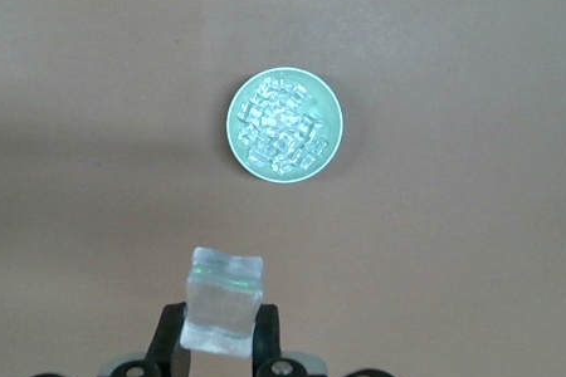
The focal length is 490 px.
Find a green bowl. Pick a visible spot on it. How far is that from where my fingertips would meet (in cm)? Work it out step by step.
Where the fingertips would meet: pixel (219, 331), depth ~ 16.4 cm
Green bowl: pixel (320, 107), depth ~ 59.2 cm
Ahead = object depth - fingertip depth = 59.2 - 16.4 = 42.8 cm
Right of the fingertips ~ 9.4 cm
Down from the fingertips ~ -11.6 cm
Total distance = sqrt(ahead**2 + right**2 + down**2) = sqrt(42.8**2 + 9.4**2 + (-11.6)**2) = 45.3 cm
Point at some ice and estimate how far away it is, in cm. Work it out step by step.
Location: (225, 283)
Edge pixels: (215, 351), (230, 255)
Apparent size = sqrt((230 - 215)**2 + (351 - 255)**2) = 97 px
Physical size ~ 3.1 cm
Depth = focal length * physical size / apparent size = 490 * 3.1 / 97 = 15.7 cm
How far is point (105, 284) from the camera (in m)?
0.650
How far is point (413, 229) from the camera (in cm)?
63.6
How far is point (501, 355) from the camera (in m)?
0.666
